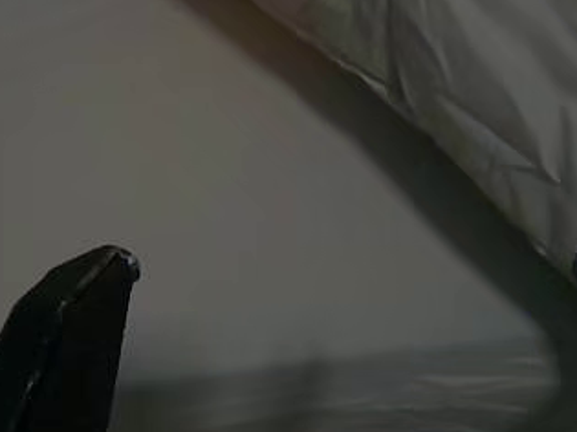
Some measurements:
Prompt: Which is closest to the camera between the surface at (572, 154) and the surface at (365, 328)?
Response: The surface at (572, 154).

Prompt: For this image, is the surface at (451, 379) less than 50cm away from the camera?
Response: Yes.

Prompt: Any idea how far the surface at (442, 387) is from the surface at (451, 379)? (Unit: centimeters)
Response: 0.6cm.

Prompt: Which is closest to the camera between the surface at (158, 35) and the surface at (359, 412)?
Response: The surface at (359, 412).

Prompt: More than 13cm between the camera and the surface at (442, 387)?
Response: Yes.

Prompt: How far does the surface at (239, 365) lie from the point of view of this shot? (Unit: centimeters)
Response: 33.0cm.

